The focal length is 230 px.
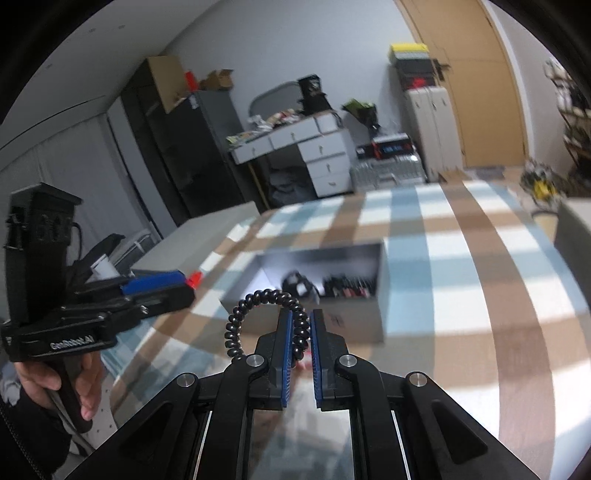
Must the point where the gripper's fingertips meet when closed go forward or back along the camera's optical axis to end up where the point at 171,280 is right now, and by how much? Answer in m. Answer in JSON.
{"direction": "forward", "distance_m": 0.045}

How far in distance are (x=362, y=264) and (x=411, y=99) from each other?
1.414m

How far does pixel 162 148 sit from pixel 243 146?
3.752 ft

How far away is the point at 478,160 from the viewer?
1460 mm

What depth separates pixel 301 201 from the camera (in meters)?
1.918

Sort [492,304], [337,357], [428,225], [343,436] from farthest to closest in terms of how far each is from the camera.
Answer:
[428,225], [492,304], [343,436], [337,357]

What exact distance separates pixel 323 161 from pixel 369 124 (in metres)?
0.511

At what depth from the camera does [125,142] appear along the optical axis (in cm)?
207.6

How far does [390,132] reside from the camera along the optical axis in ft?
4.542

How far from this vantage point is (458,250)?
10.49 inches

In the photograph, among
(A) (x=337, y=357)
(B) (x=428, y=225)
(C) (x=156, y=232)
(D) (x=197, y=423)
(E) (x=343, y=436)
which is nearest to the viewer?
(D) (x=197, y=423)

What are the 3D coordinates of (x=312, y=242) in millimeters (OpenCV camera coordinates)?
(20, -27, 435)

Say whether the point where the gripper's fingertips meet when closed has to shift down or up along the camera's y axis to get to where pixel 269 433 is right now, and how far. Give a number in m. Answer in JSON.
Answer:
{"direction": "down", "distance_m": 0.124}

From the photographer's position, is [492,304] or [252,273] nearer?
[492,304]

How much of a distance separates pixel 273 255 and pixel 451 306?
0.773ft

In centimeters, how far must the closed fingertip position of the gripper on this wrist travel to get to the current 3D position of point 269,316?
11.6

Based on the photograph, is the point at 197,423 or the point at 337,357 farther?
the point at 337,357

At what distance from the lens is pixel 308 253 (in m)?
0.290

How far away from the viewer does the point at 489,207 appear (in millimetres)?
313

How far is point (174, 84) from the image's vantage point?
1.678 metres

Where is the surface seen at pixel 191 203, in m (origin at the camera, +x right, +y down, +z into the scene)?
(-1.253, -0.601, 2.320)

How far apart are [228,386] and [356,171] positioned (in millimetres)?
1432

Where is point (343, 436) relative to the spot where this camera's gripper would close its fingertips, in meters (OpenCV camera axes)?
(0.033, 0.109, 0.010)

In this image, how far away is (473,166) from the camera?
1514 millimetres

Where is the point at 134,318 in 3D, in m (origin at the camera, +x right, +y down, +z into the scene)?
(-0.103, 0.038, 0.108)

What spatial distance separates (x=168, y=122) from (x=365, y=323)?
2.498 m

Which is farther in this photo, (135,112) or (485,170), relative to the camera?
(135,112)
